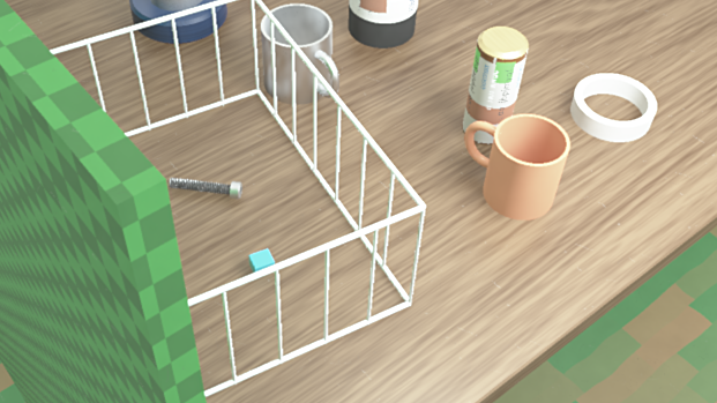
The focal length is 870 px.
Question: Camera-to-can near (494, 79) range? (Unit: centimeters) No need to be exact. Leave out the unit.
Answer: 92

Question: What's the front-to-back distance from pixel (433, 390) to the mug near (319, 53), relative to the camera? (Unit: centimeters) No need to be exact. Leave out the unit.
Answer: 19

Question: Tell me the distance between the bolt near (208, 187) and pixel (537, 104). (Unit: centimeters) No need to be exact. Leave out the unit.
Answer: 41

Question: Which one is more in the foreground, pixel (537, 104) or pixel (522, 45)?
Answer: pixel (522, 45)

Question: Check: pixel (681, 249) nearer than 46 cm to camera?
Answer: no

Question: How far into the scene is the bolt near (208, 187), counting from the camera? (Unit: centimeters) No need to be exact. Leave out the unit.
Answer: 93

